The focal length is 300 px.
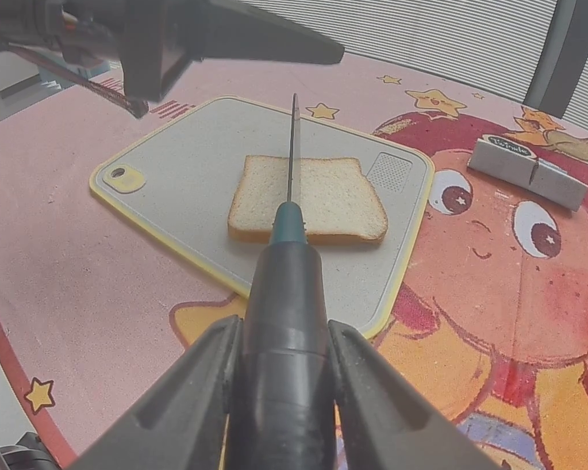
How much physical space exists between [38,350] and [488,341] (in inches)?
10.11

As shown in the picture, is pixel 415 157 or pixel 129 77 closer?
pixel 129 77

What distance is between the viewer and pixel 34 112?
0.319 metres

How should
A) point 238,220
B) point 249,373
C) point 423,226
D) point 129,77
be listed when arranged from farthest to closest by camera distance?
point 423,226
point 238,220
point 129,77
point 249,373

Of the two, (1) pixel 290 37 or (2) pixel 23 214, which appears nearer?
(1) pixel 290 37

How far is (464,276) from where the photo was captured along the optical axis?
0.185m

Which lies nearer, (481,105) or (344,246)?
(344,246)

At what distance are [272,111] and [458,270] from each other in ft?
0.794

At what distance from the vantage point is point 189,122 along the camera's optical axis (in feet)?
0.948

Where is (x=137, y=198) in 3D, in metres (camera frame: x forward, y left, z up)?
(0.215, 0.122, 0.025)

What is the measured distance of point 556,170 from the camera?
21.6 cm

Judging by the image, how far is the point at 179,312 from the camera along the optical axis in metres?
0.165

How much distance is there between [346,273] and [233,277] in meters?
0.067

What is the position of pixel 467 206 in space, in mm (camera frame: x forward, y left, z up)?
(227, -142, 19)

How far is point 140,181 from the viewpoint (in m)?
0.227

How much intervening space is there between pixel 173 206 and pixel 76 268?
8.1cm

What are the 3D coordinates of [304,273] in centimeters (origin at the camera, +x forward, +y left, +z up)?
(8.6, -0.3, -1.1)

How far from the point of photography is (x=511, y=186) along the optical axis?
0.244 m

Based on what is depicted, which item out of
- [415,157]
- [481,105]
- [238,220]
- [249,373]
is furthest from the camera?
[481,105]

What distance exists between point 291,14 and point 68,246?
106.6 cm

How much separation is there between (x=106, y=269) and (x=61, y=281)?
33mm

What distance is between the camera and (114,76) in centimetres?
39.6

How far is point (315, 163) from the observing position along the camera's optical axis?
23.2 cm
